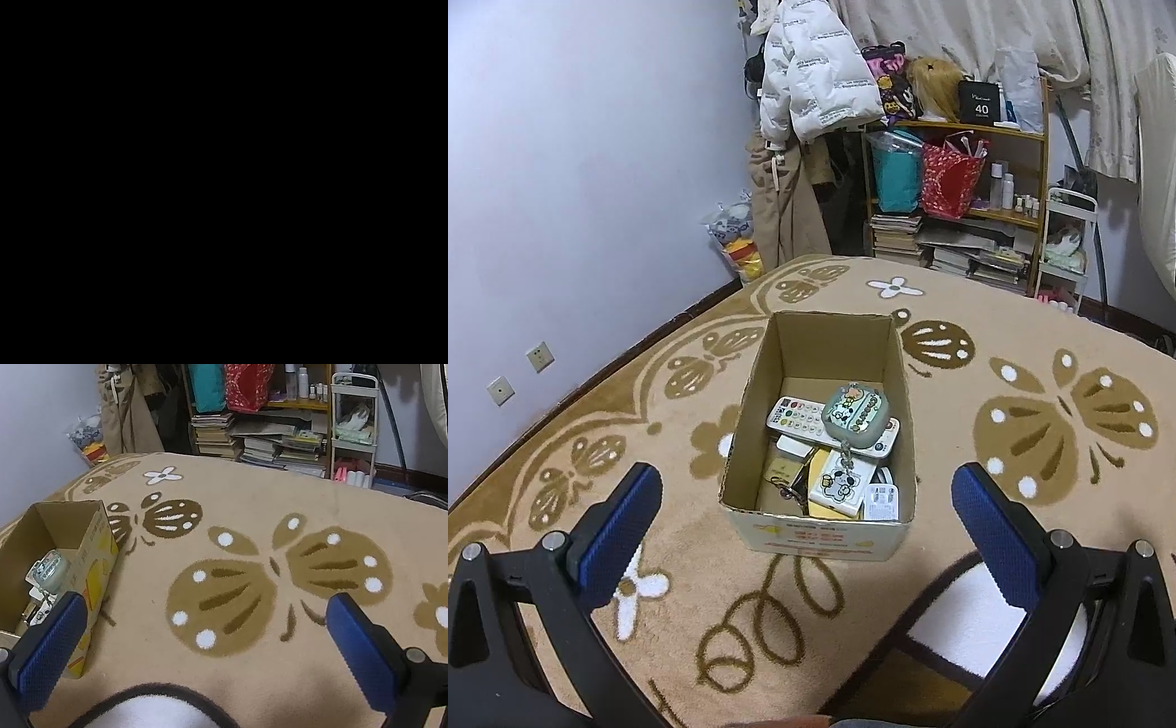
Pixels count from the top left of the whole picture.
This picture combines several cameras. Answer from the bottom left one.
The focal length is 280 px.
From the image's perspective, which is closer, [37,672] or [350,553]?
[37,672]

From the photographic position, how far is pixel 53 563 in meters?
0.314

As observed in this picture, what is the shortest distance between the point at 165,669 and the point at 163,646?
33 millimetres

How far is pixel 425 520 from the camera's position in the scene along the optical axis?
1.443ft

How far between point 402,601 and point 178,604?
309mm

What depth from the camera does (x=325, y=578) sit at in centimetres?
38.5

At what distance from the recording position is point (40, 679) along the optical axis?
0.223ft

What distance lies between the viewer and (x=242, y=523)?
19.41 inches

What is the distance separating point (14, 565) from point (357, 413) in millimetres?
1232

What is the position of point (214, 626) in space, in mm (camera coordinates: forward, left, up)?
(354, 11, -103)

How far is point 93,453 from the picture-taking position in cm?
132.6

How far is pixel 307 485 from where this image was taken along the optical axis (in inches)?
22.55

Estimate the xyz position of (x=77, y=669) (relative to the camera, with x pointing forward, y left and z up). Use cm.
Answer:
(30.1, 18.0, -16.2)

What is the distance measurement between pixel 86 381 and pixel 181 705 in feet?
5.343

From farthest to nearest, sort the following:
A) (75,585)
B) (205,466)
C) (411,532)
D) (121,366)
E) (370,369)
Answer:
1. (121,366)
2. (370,369)
3. (205,466)
4. (411,532)
5. (75,585)

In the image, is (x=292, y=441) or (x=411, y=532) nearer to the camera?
(x=411, y=532)

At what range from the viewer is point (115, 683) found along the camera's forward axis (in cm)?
30.0
